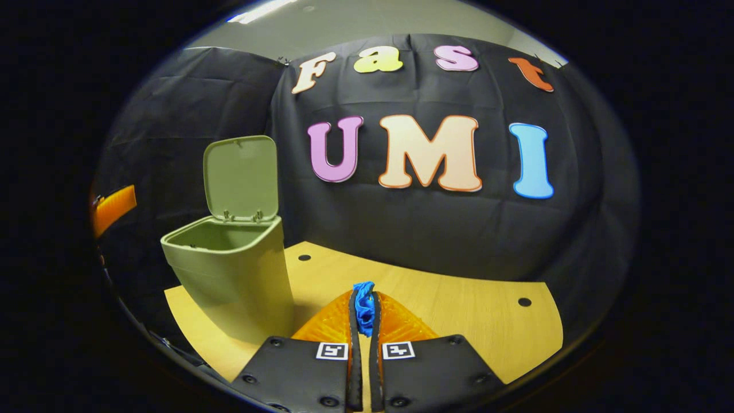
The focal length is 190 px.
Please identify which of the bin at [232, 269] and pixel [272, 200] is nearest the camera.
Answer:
bin at [232, 269]
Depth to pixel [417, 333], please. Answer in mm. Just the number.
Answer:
81
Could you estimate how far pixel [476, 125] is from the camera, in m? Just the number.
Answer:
0.457
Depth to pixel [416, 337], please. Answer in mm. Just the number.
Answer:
77
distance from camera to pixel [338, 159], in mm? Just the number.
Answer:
728
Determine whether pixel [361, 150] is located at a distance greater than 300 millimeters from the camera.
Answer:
Yes.
